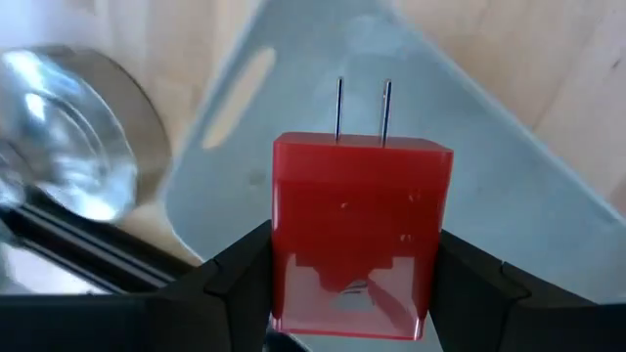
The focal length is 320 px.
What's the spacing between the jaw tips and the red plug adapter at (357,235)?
2.7 centimeters
